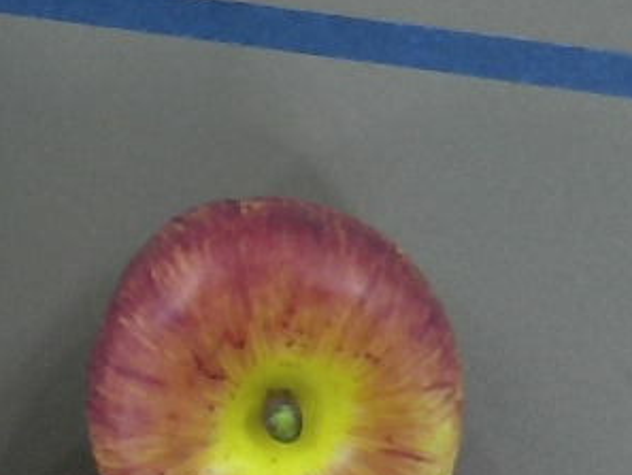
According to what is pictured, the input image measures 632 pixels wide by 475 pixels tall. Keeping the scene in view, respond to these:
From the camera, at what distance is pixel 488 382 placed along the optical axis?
0.754ft

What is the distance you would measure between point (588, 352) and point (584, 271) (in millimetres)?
18

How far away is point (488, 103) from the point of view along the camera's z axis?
0.743 ft

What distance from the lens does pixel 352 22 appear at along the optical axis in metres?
0.222

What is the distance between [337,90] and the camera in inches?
8.81

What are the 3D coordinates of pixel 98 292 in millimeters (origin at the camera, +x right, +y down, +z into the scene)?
(-49, 13, 222)

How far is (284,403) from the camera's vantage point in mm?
169

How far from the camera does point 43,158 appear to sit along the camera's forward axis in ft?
0.720

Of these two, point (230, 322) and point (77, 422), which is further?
point (77, 422)

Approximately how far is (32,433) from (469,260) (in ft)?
0.348

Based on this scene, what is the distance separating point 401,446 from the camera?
0.173 metres

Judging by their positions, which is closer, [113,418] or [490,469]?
[113,418]

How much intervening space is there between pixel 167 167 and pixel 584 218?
0.094 meters

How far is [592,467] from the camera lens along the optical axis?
233 millimetres

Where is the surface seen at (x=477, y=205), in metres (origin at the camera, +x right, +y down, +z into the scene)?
(0.036, -0.007, 0.228)

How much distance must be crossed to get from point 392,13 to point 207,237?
8.3 cm

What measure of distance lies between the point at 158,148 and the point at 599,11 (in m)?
0.103

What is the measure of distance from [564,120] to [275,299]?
0.096 metres

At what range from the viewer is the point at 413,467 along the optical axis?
17.5 cm

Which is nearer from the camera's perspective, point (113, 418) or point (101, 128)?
point (113, 418)

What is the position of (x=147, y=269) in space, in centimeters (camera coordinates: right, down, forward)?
(-2.9, 0.6, 17.0)
